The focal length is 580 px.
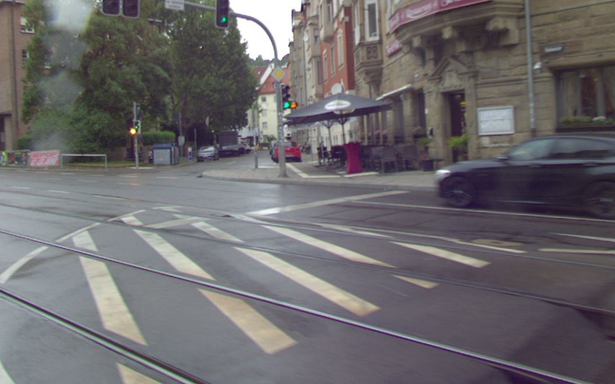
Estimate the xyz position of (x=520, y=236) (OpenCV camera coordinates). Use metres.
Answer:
(3.02, 0.60, 8.37)

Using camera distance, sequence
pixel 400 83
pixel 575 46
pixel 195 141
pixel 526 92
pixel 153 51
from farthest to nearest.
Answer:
pixel 195 141 > pixel 153 51 > pixel 400 83 > pixel 526 92 > pixel 575 46

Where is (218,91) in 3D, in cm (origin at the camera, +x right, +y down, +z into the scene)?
(-1073, -1185, 6829)

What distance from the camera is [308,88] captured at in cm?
6104

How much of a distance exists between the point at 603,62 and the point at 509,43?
93.0 inches

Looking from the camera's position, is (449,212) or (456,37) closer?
(449,212)

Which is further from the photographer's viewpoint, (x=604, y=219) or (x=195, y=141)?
(x=195, y=141)

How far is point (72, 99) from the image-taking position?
40538 millimetres

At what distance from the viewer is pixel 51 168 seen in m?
34.5

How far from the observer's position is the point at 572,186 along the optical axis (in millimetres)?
9904

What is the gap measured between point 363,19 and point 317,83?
1002 inches

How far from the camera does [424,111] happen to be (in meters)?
21.2

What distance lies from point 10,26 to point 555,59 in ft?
171

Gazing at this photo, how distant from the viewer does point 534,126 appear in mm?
15486

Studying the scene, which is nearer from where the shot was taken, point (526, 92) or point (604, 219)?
point (604, 219)

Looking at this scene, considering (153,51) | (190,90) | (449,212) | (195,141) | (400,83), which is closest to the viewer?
(449,212)

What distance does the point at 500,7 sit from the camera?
1508cm

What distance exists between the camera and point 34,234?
949 cm

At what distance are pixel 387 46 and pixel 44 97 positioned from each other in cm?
2748

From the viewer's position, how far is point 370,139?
95.2 feet

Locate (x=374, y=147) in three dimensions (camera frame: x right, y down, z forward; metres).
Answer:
(2.85, -1.89, 24.70)

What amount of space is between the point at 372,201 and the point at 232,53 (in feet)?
197

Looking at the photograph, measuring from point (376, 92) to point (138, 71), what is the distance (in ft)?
78.9
